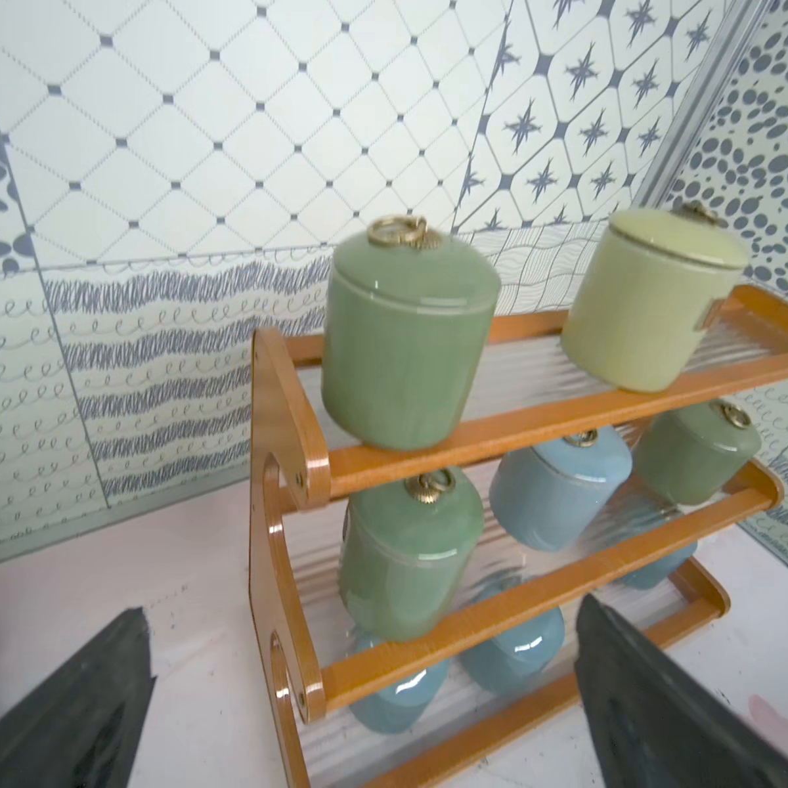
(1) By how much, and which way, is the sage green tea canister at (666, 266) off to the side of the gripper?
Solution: 17 cm to the right
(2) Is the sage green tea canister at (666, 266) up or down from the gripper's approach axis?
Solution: up
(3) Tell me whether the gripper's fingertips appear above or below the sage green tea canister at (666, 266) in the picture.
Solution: below
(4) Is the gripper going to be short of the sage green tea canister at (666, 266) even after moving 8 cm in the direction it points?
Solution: yes
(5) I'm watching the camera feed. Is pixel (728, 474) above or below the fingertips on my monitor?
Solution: above
